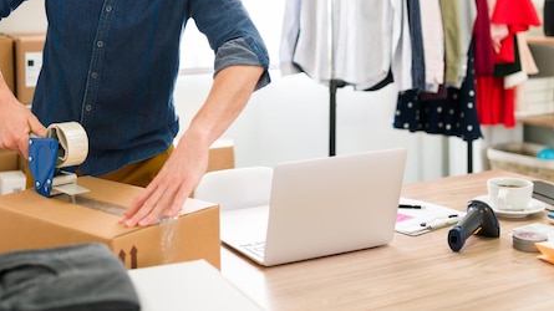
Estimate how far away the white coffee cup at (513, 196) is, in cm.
182.2
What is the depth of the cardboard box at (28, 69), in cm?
290.0
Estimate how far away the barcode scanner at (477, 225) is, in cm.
164.6
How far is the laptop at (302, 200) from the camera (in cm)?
152.6
